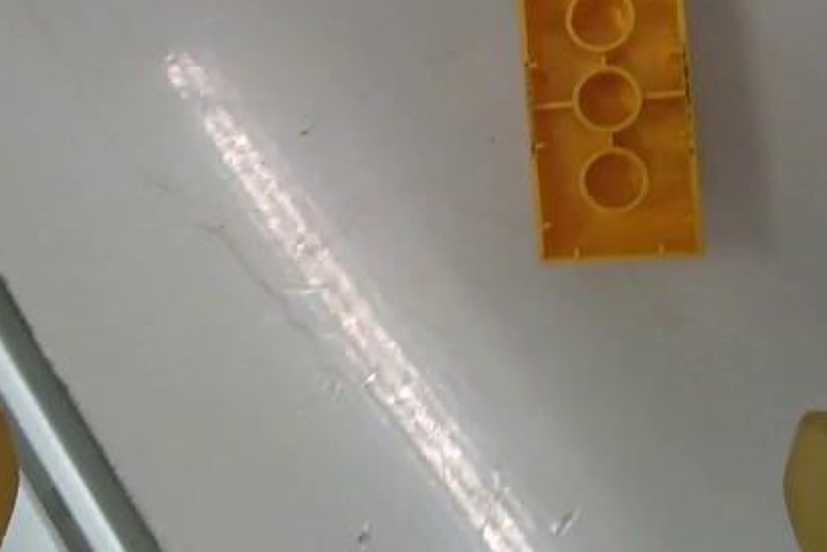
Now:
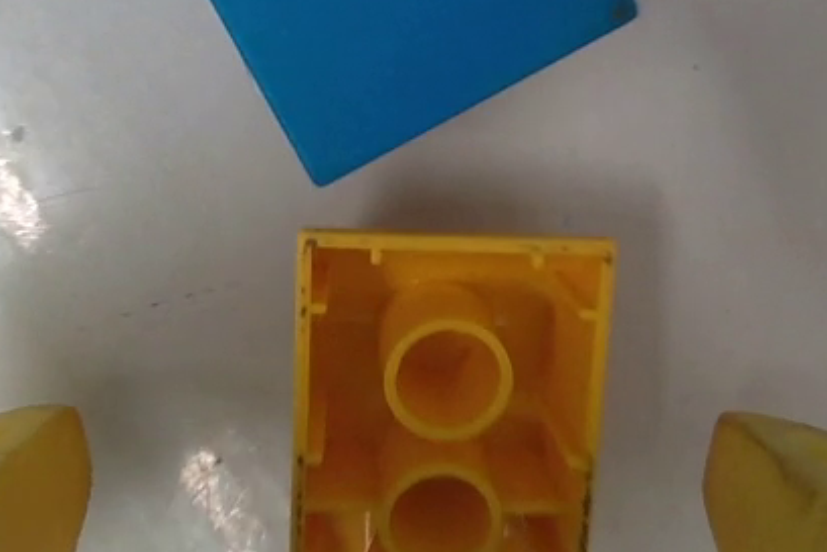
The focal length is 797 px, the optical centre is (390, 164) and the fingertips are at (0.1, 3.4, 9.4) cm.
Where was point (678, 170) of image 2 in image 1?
out of view
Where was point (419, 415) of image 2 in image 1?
[587, 41]
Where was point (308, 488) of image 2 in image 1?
[532, 85]
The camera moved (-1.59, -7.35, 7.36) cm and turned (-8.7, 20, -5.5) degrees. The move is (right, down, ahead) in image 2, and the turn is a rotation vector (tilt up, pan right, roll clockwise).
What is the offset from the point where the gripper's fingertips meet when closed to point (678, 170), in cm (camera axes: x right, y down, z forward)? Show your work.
In image 1: out of view, so can't triangulate
Estimated depth ≈ 10.2 cm
Right of the camera = (x - centre x) * depth / focal length = (678 - 390) * 10.2 / 797 = 3.7 cm
Down from the camera = (y - centre y) * depth / focal length = (170 - 164) * 10.2 / 797 = 0.1 cm
From the fingertips = (right, down, depth) - fingertips = (3.7, 0.1, 10.2) - (0.1, 3.4, 9.4) = (3.6, -3.3, 0.8) cm
Between the fingers? no
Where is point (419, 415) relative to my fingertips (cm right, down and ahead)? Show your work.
In image 1: (587, 41)
Lens distortion: small
Without the rotation = (587, 41) rotated by (8.7, -20, 5.5) degrees = (323, -76)
Disparity in y = -76 - 415 = -491 px
Pixels from centre = -76 - 164 = -240 px
Depth = (focal length * move down - pixels from centre * move ahead) / disparity = (797 * (-7.35) - (-240) * 7.36) / (-491) = (-5857.95 - (-1766.4)) / (-491) = -4091.55 / (-491) = 8.3 cm
Right of the camera = (x - centre x) * depth / focal length = (419 - 390) * 8.3 / 797 = 0.3 cm
Down from the camera = (y - centre y) * depth / focal length = (415 - 164) * 8.3 / 797 = 2.6 cm
From the fingertips = (right, down, depth) - fingertips = (0.3, 2.6, 8.3) - (0.1, 3.4, 9.4) = (0.2, -0.8, -1.1) cm
Between the fingers? maybe
